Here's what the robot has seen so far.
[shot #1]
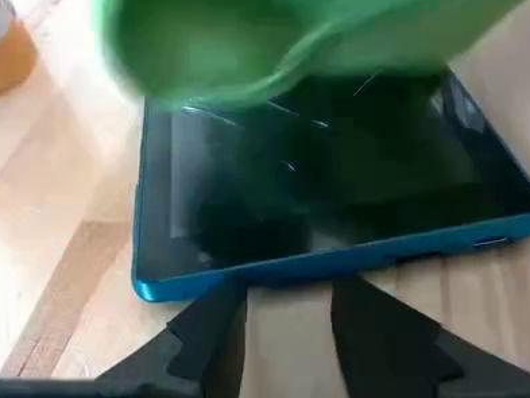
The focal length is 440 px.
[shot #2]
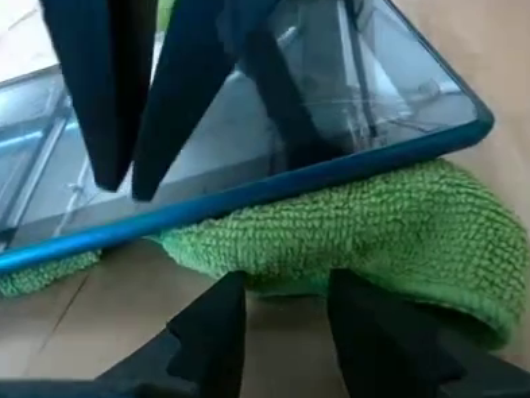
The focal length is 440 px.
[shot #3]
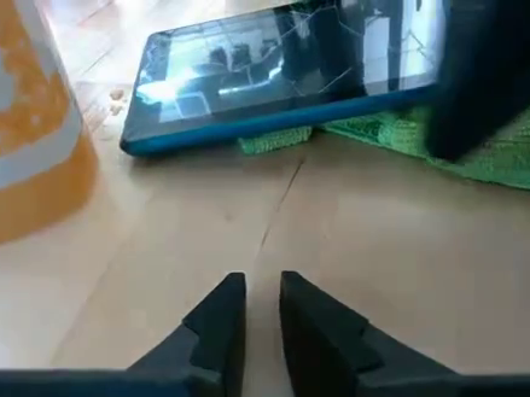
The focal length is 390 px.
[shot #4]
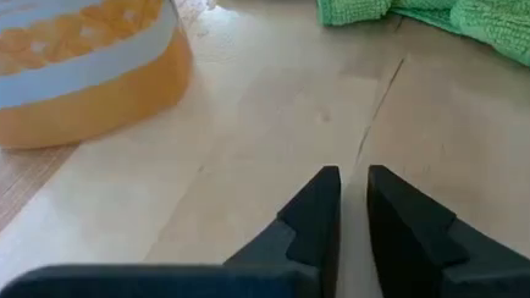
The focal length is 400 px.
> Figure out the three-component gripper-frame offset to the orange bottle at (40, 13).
The move that takes the tool tip to the orange bottle at (40, 13), in its own frame, is 89 mm left, 44 mm up and 18 mm forward.
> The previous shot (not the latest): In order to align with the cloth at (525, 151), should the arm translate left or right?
With respect to the fingers, the cloth at (525, 151) is located on the right.
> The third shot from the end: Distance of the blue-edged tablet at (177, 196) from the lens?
The camera is separated from the blue-edged tablet at (177, 196) by 125 mm.
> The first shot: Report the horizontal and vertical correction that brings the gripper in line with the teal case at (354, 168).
Aiming the tool tip at the teal case at (354, 168) without moving forward requires 21 mm right and 24 mm up.
